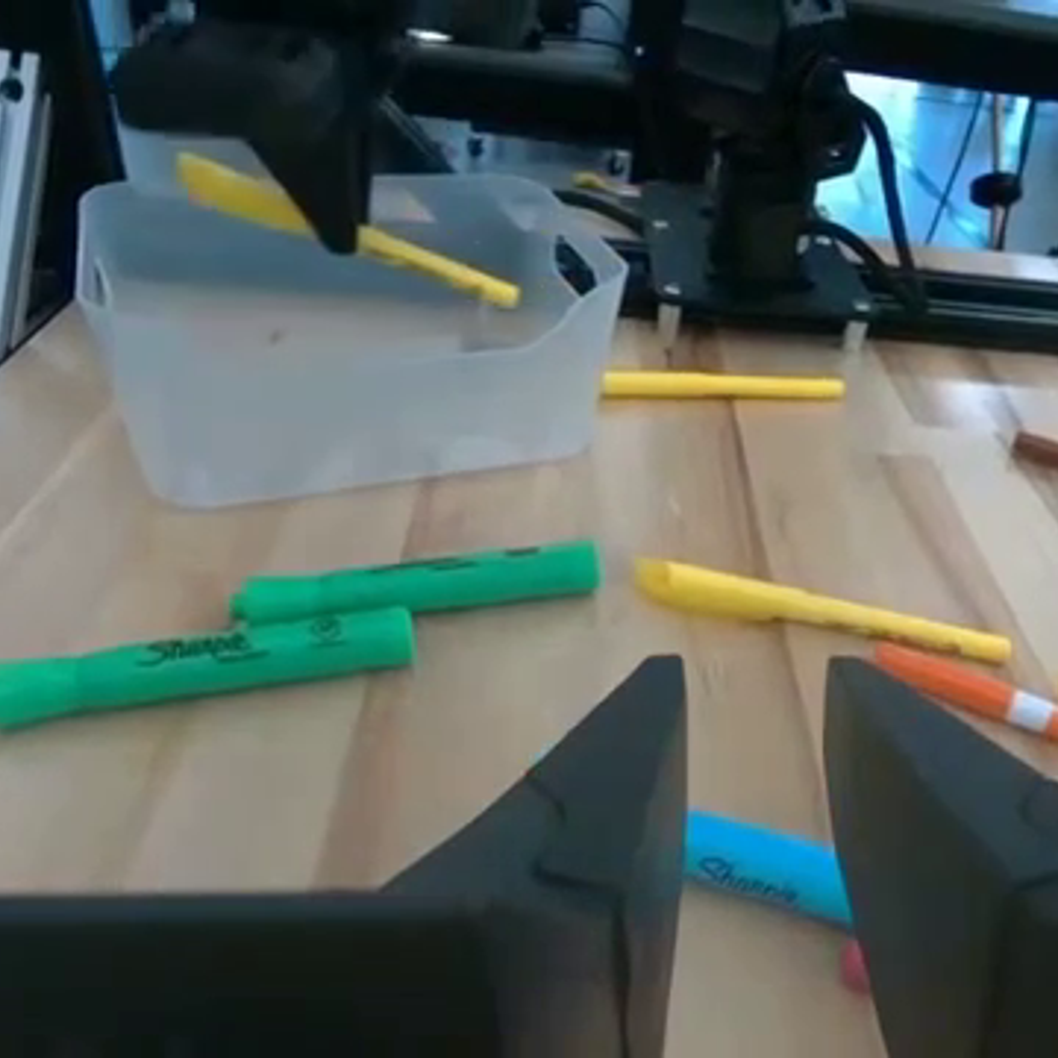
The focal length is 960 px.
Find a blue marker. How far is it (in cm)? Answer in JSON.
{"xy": [753, 877], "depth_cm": 24.3}
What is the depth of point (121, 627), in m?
0.301
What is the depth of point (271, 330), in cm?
47.2
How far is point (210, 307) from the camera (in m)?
0.478
